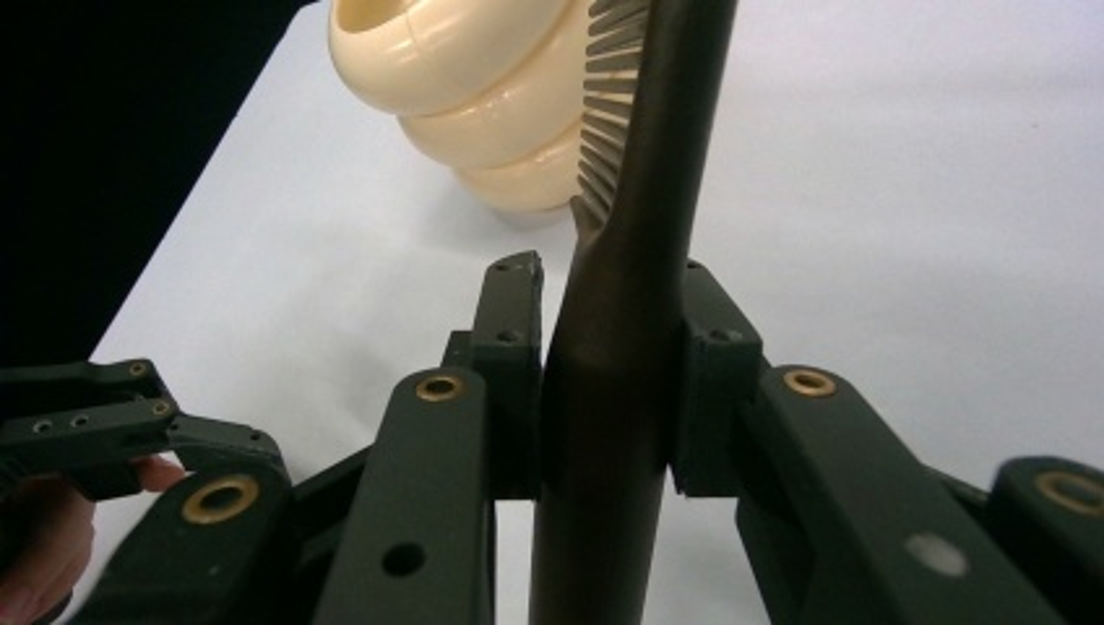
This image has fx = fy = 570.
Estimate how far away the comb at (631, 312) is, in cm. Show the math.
Real size ~ 1.7 cm
Opposite edges: (564, 304), (681, 318)
Size in pixels = sqrt((681 - 564)**2 + (318 - 304)**2) = 118 px
Distance from the camera = focal length * real size / size in pixels = 570 * 1.7 / 118 = 8.2 cm
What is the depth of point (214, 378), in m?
0.34
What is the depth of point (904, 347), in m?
0.15
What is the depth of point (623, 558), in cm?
8.8
